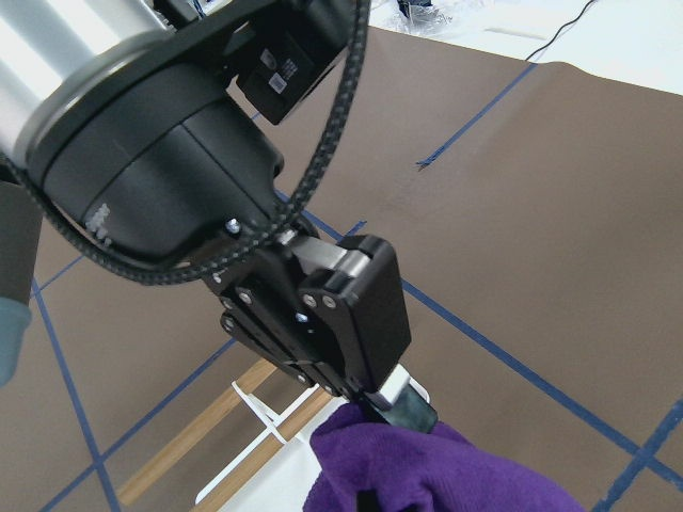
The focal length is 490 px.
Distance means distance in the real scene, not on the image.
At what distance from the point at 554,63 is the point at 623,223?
319mm

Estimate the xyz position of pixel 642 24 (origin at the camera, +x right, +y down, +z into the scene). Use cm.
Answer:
(52.4, -40.3, 85.7)

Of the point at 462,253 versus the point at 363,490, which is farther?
the point at 462,253

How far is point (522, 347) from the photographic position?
18.95 inches

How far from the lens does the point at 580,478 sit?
0.397 m

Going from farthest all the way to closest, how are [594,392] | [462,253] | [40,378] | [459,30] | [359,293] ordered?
[459,30] > [40,378] > [462,253] > [594,392] > [359,293]

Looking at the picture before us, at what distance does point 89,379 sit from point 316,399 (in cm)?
42.9

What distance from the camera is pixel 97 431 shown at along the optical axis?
0.615 metres

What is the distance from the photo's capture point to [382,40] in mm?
955

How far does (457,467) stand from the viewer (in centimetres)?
15.9

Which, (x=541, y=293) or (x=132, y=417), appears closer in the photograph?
(x=541, y=293)

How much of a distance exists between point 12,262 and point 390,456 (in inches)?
7.08

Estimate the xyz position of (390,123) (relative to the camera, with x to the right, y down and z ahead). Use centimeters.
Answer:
(7.5, -20.9, 78.5)

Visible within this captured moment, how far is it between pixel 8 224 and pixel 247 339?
0.381ft

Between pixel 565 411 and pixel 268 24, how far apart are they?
0.394 metres

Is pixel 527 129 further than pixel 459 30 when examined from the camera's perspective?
No

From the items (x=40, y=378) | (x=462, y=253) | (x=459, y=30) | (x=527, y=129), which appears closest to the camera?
(x=462, y=253)

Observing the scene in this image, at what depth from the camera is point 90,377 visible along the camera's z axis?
0.680 m

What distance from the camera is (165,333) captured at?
0.678 meters

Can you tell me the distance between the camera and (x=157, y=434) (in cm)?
58.0

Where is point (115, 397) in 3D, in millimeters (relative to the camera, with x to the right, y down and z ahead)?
(-295, 186, 640)

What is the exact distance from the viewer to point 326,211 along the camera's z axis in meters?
0.710

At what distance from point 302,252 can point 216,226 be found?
0.098 ft
